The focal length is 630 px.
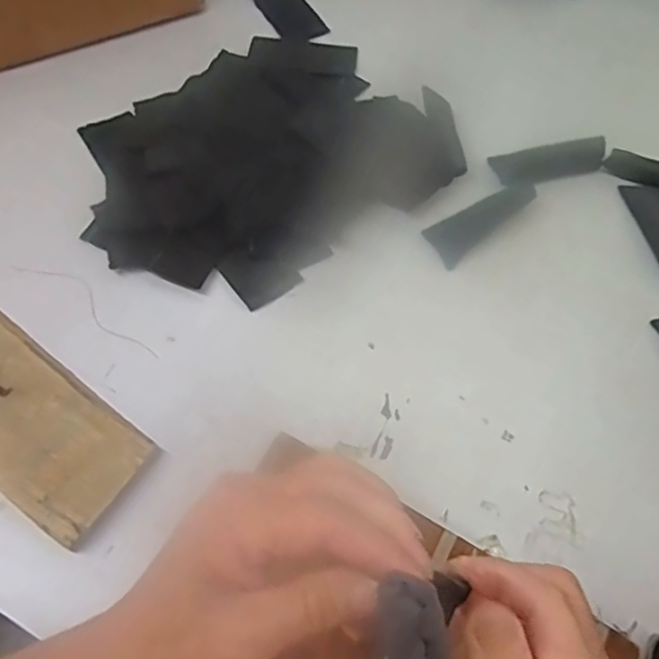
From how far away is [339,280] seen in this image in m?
0.535

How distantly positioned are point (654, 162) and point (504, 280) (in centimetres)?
21.5

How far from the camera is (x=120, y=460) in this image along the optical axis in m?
0.441

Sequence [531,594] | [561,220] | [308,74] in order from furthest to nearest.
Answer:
1. [308,74]
2. [561,220]
3. [531,594]

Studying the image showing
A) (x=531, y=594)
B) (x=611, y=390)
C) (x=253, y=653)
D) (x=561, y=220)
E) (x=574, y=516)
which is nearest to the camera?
(x=253, y=653)

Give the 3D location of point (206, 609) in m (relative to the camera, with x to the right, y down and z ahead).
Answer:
(-0.040, 0.091, 0.208)

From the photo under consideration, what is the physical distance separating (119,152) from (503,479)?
455 mm

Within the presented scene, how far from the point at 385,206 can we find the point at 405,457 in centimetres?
22.4

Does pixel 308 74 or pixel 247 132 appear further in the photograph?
pixel 308 74

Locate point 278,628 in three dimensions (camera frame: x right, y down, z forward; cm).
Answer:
(-1.7, 9.9, 21.3)

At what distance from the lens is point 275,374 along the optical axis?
0.498 metres

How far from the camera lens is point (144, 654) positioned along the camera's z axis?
216 millimetres

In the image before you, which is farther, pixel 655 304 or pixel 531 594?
pixel 655 304

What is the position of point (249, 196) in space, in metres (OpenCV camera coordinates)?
(-0.071, -0.117, 0.546)

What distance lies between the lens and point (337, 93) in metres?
0.629

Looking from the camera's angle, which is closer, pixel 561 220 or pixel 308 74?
pixel 561 220

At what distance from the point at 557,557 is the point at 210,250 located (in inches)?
14.00

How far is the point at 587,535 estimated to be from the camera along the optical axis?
44.5 centimetres

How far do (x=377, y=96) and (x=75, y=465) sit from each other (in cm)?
44.8

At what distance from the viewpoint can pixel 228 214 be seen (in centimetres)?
54.0

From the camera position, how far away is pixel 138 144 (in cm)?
59.9

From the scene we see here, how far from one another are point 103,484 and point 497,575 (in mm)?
291

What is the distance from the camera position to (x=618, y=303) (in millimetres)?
536
